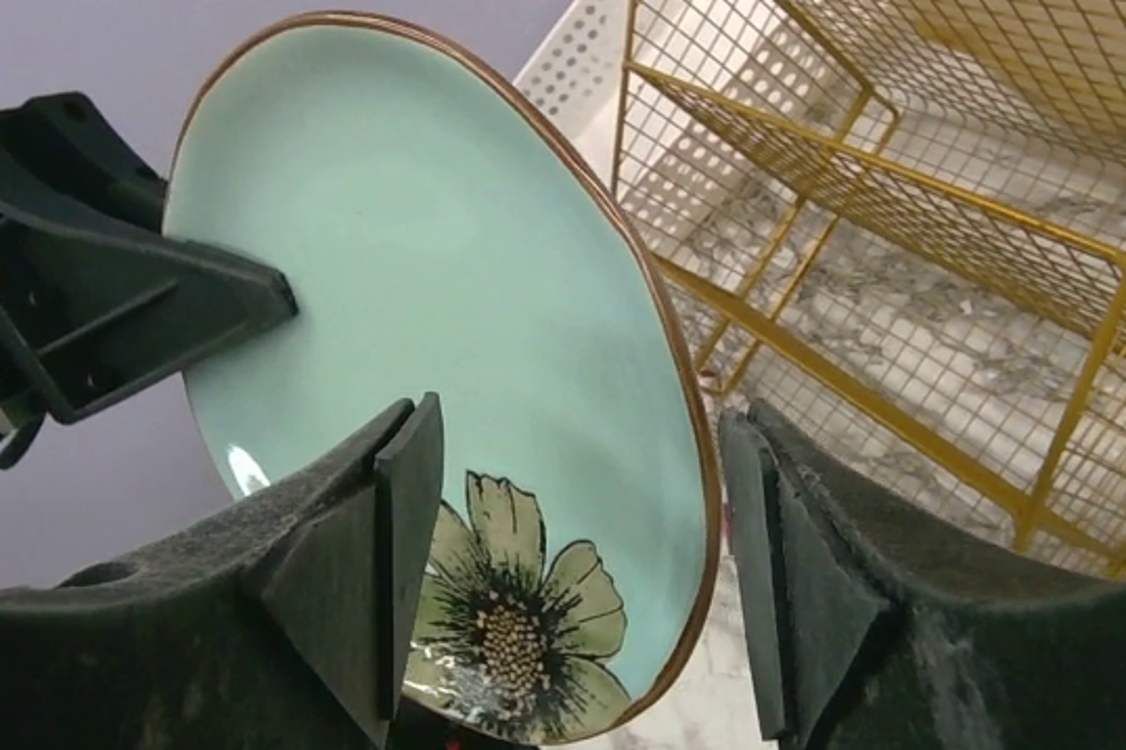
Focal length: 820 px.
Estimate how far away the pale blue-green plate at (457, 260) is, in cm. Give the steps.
True size ≈ 19.0 cm
Edges: (202, 93), (690, 651)
Apparent size = sqrt((690 - 202)^2 + (651 - 93)^2) = 741 px
Depth = focal length * true size / apparent size = 820 * 19.0 / 741 = 21.0 cm
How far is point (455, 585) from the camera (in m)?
0.230
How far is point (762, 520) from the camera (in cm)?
11.2
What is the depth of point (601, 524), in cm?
19.7
